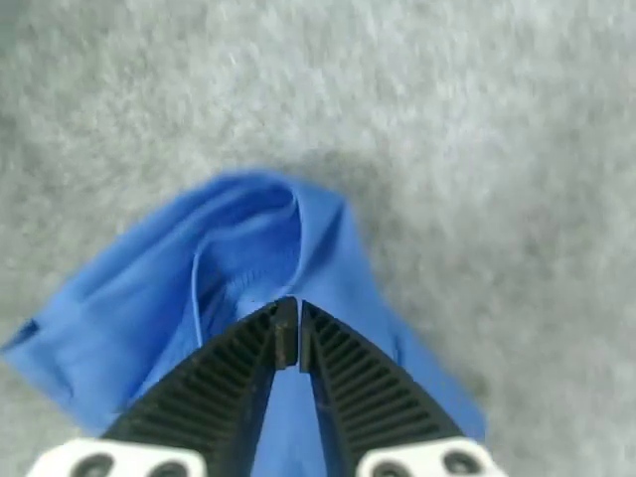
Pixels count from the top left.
Which is at a greater distance from the camera, the spot at pixel <263, 96> or the spot at pixel <481, 304>?
=> spot at pixel <481, 304>
how much behind the spot at pixel <156, 429> is the spot at pixel <160, 218>
Give it in centimeters. Leave out the unit.
=> 8.9
How far does the camera sit from the spot at pixel <551, 213> (centimeters)? Leave out the unit.
=> 20.1
Give me the range from the camera to the spot at pixel <490, 127>. Give it in centimeters. Leave out the unit.
=> 18.7
Report the depth value at the spot at pixel <95, 207>. Give it in centimeters. Leave out the unit.
=> 18.5
Straight-line distance, the spot at pixel <156, 429> to the spot at pixel <551, 213> (centimeters)? Leave out the unit.
=> 18.5
